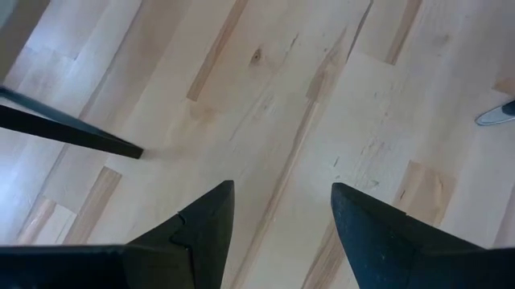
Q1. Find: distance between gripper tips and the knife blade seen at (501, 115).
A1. about 24.6 centimeters

